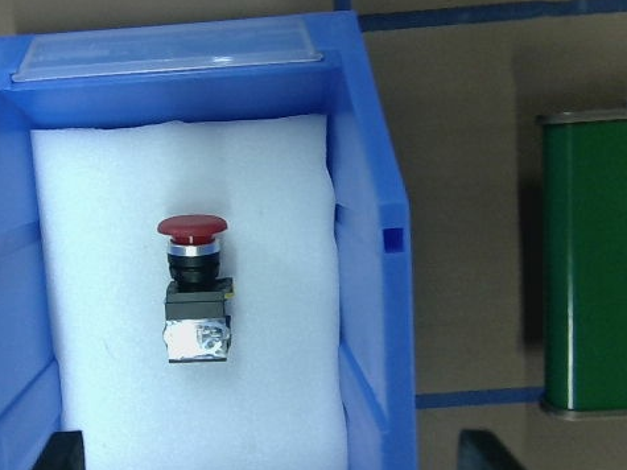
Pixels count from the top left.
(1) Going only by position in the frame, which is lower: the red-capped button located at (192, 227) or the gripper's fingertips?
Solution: The gripper's fingertips.
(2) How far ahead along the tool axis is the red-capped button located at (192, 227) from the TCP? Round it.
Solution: 7 inches.
